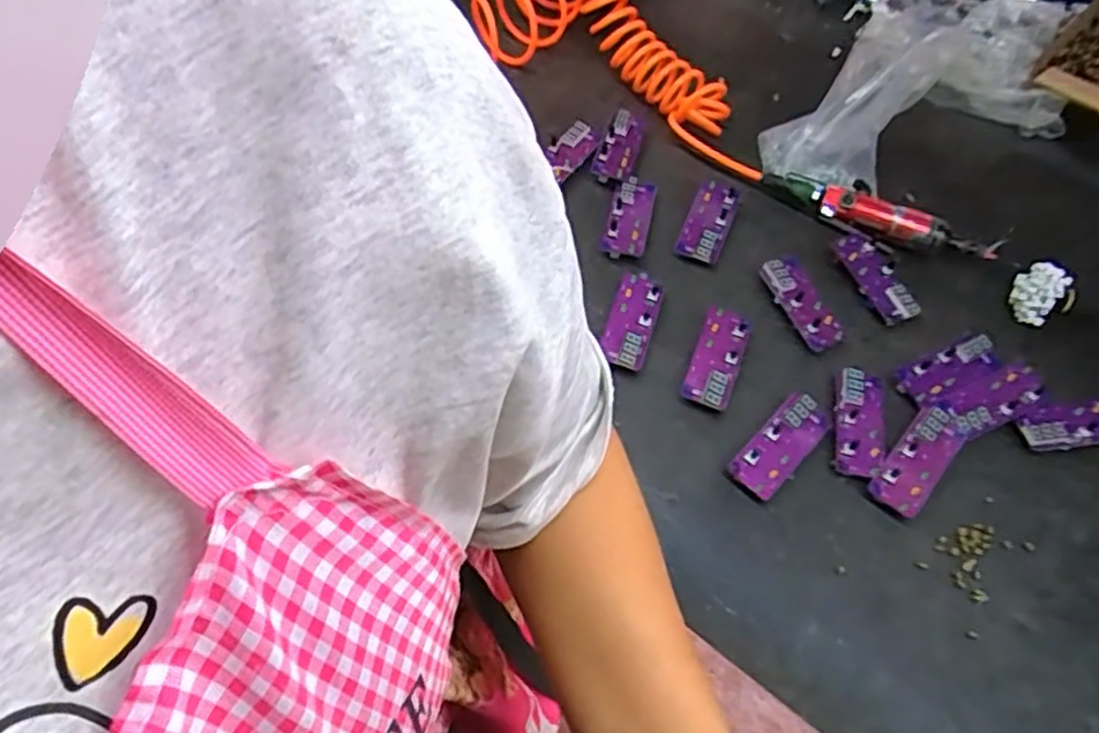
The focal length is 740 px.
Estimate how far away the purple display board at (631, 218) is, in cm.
84.1
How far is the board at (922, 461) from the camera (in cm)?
70.5
